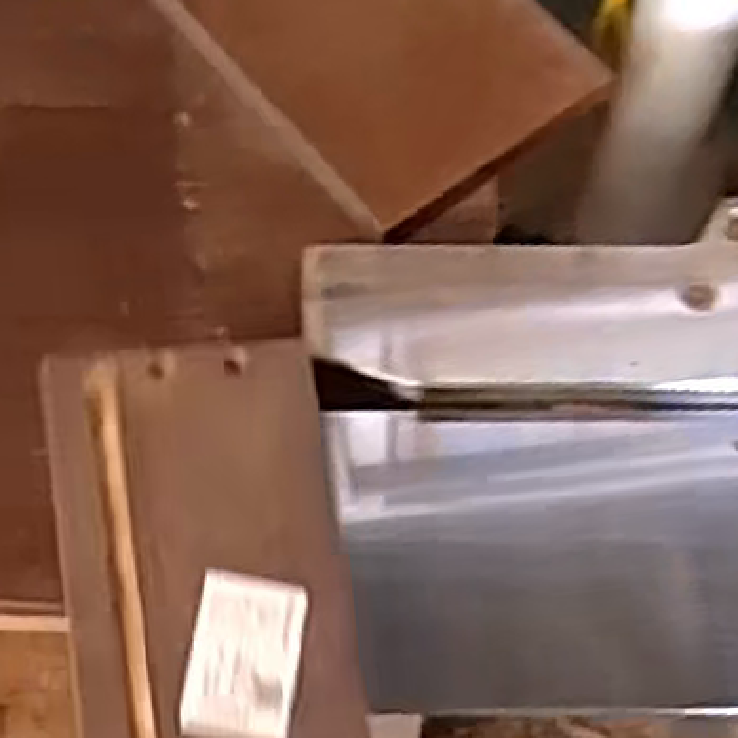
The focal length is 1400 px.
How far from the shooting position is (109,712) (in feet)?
1.666

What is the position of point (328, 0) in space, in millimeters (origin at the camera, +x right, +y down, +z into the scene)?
(-21, -181, 719)

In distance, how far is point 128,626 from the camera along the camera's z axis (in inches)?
20.40

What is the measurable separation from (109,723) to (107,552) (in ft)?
0.215

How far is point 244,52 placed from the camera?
0.709 metres

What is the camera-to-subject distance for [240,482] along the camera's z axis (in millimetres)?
550

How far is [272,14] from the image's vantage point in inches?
28.24

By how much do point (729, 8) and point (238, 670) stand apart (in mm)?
436

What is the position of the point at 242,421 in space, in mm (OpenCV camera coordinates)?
(-51, 21, 560)

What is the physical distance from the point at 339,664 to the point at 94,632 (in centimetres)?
9.4

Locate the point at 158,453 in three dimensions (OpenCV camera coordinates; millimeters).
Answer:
(-83, 34, 548)

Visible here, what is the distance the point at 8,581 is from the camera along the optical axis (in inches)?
23.95

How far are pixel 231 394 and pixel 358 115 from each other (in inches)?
7.88

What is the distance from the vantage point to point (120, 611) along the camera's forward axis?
1.708 feet

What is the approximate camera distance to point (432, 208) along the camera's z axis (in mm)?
665

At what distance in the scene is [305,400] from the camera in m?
0.568

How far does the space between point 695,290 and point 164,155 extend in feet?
0.872
